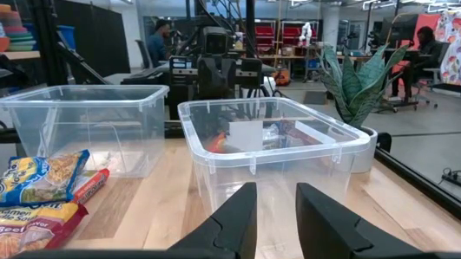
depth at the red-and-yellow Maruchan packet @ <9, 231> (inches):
12
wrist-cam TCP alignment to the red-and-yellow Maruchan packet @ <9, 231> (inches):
left: 10; down: 5
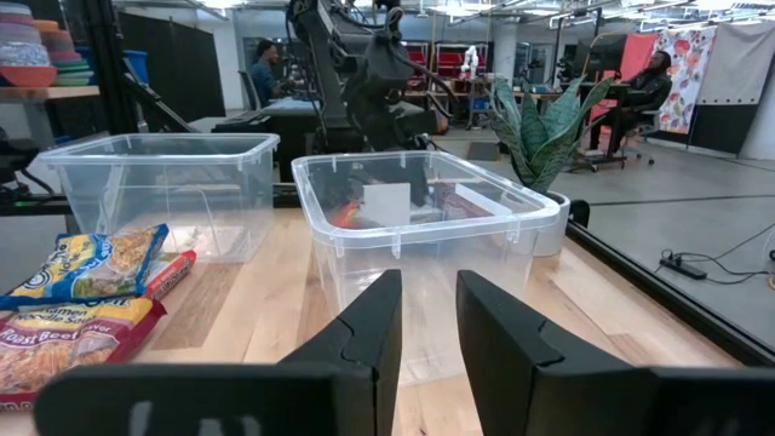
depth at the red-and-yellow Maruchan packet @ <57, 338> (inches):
12
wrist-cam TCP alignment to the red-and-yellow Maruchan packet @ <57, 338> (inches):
left: 10; down: 5
